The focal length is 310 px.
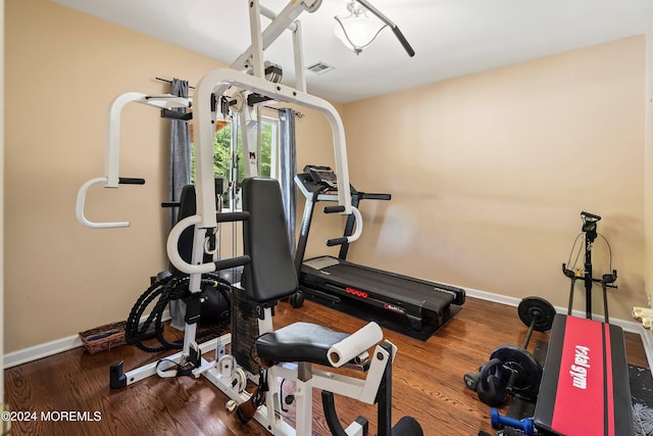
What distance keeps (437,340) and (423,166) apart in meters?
2.11

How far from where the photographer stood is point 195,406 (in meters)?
1.79

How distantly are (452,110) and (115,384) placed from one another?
3.92m

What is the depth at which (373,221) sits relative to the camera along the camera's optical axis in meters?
4.35

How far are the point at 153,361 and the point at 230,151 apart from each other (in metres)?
1.56

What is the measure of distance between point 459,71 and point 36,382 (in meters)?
4.43

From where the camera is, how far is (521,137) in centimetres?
317

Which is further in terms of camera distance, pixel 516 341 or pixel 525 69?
pixel 525 69

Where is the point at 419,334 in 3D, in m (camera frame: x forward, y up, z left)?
(2.65, -0.98, -0.79)

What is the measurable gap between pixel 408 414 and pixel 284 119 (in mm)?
3054

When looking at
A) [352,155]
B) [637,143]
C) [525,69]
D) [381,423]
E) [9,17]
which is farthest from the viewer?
[352,155]

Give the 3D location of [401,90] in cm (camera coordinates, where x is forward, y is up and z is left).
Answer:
(402, 163, -96)

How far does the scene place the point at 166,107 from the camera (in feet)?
7.00

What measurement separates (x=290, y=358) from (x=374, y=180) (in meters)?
3.42

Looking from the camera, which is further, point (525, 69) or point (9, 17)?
point (525, 69)

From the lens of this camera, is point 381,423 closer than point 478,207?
Yes

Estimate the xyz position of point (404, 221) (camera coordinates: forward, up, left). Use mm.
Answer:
(4059, -40, -1008)

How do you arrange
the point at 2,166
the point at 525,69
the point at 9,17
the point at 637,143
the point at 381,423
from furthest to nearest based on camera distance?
the point at 525,69, the point at 637,143, the point at 9,17, the point at 381,423, the point at 2,166

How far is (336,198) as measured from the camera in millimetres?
3443

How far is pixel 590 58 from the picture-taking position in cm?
282

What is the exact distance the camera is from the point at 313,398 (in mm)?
1874

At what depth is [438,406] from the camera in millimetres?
1805

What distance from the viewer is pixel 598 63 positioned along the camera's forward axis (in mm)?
2781
